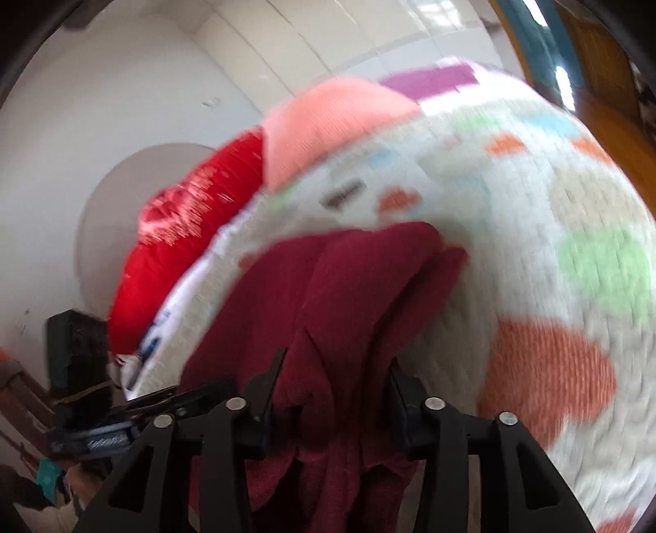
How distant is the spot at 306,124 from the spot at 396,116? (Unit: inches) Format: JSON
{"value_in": 7.8}
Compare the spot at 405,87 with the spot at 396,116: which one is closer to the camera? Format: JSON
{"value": "spot at 396,116"}
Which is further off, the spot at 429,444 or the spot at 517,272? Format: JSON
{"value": "spot at 517,272"}
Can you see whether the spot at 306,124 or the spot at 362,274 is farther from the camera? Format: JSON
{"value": "spot at 306,124"}
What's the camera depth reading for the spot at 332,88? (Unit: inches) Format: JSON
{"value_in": 18.2}
